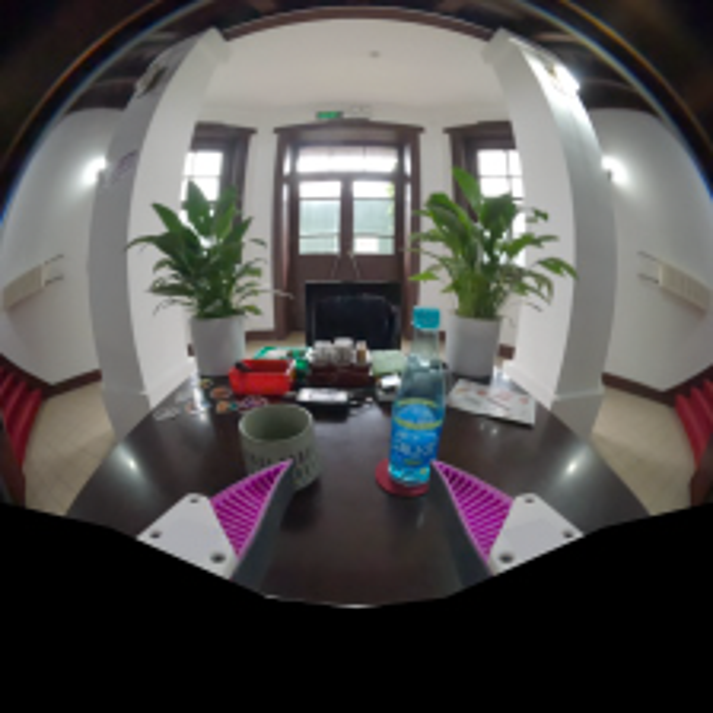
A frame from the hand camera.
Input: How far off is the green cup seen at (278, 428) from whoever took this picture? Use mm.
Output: 384
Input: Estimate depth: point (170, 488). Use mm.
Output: 293
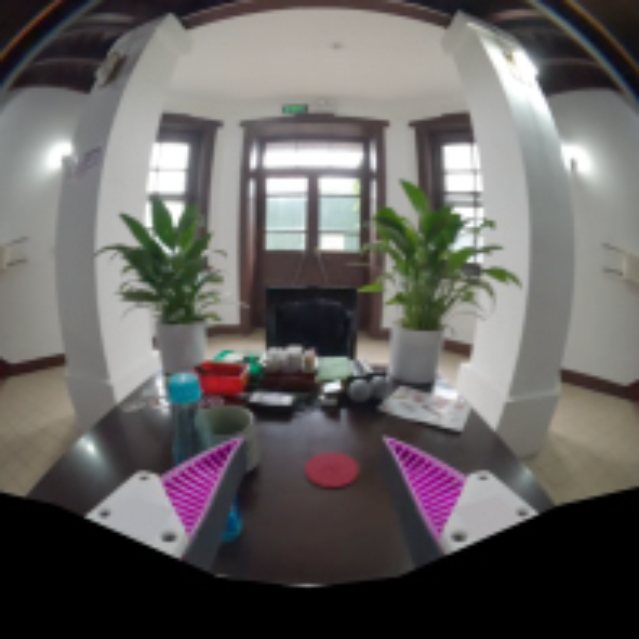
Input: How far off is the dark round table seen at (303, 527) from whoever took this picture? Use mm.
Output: 308
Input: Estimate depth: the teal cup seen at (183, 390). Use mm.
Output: 231
